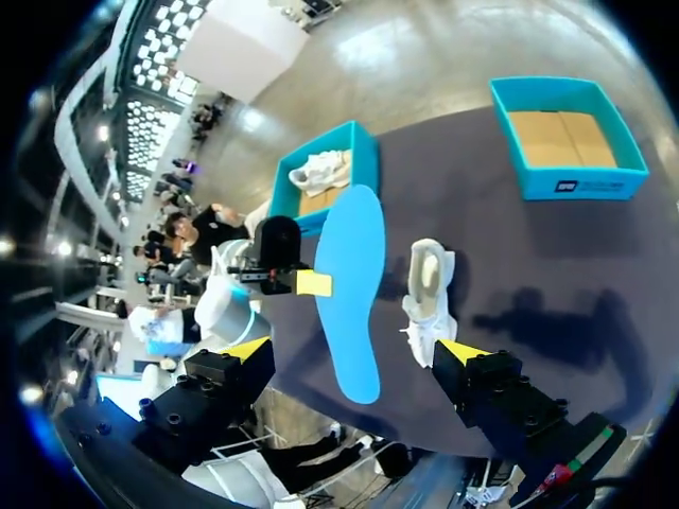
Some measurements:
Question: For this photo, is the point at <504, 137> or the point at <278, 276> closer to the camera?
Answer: That would be the point at <278, 276>.

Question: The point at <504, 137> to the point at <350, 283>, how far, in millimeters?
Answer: That's roughly 594 mm.

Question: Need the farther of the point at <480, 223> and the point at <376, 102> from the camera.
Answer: The point at <376, 102> is the farther one.

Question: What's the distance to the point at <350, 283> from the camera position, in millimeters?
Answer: That's 218 mm.

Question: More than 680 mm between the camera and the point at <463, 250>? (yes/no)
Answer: No

